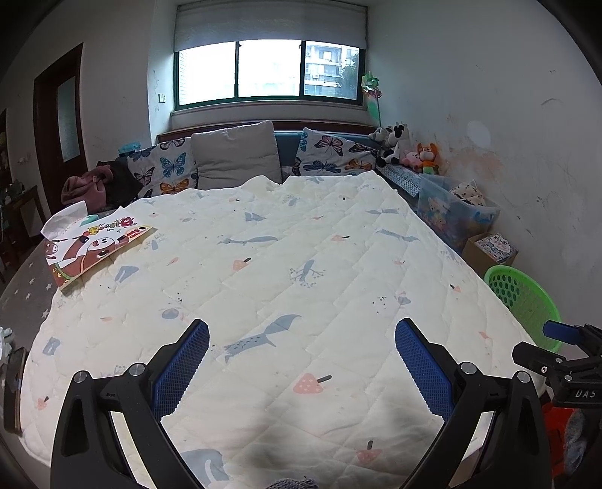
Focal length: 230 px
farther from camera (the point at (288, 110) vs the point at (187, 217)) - The point at (288, 110)
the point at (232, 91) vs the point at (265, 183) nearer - The point at (265, 183)
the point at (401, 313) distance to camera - 271 mm
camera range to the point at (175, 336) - 231 mm
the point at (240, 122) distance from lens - 1918 mm
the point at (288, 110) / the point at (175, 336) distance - 2337 mm
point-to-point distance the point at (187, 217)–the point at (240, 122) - 1918 mm
